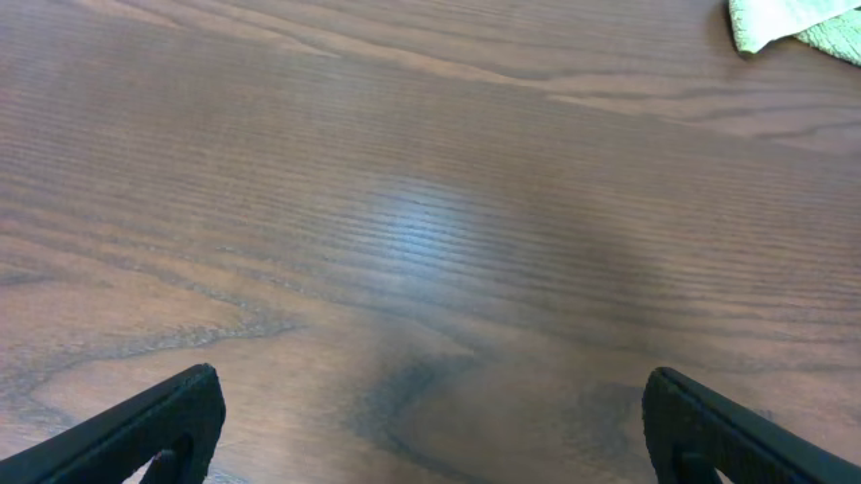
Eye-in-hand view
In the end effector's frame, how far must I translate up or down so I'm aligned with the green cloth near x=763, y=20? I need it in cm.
up: 8.7 cm

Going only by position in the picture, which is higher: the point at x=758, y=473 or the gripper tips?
the gripper tips

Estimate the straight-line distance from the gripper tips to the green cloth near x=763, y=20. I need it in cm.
roughly 40.4 cm

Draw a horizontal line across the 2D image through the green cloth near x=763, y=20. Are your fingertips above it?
no

